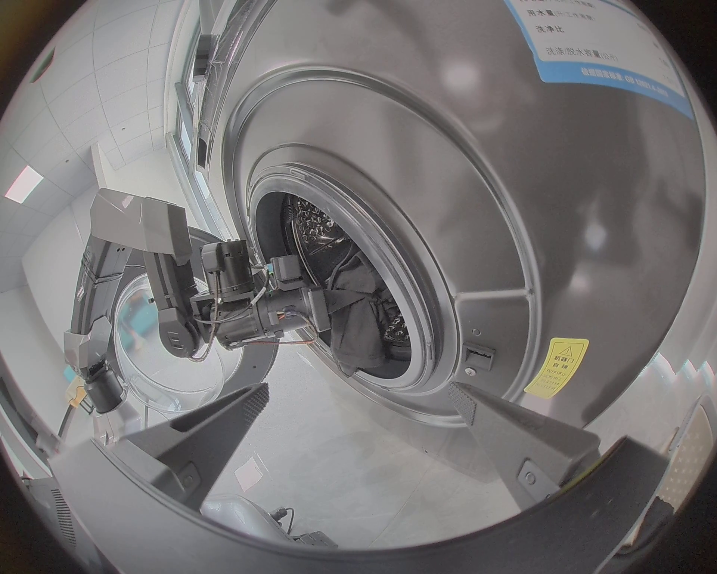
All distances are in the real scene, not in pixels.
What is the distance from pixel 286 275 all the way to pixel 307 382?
24.81 inches

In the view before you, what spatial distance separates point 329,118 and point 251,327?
210 millimetres

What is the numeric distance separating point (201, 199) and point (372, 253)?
377.4 centimetres

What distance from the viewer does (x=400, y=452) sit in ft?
1.313

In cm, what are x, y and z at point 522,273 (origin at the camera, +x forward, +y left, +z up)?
(6.4, -6.7, 0.5)

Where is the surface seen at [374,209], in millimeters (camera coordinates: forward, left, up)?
(109, -9, 45)

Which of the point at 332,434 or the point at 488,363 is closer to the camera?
the point at 488,363

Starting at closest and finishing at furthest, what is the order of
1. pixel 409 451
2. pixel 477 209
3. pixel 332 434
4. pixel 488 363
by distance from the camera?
pixel 477 209
pixel 488 363
pixel 409 451
pixel 332 434

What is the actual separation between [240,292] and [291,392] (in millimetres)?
641

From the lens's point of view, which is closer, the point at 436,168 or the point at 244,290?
the point at 436,168

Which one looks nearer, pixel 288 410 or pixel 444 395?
pixel 444 395

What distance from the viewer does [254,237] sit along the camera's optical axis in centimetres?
28.0

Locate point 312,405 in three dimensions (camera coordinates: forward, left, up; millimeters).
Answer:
(601, 163, -416)

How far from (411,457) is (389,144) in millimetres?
597

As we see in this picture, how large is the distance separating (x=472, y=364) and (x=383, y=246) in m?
0.102

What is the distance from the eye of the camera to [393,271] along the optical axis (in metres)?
0.120

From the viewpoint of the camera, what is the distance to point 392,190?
0.300 feet

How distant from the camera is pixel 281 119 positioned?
106mm

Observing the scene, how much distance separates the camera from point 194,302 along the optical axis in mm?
184

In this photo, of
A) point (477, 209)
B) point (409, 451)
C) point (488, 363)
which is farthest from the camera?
point (409, 451)

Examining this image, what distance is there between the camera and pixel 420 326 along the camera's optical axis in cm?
13.1

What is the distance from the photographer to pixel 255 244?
29.3 cm

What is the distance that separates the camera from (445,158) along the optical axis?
62 millimetres
